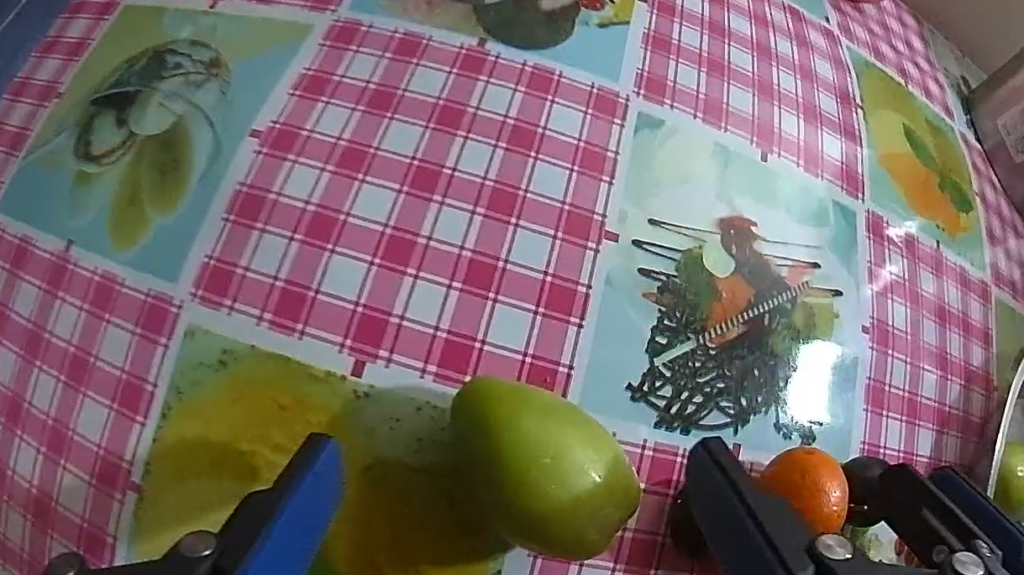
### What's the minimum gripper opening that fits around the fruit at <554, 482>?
3.4 cm

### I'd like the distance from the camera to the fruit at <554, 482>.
11.2 cm

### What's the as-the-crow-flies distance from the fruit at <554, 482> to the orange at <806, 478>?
7.8 cm

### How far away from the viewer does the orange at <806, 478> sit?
12.6 cm

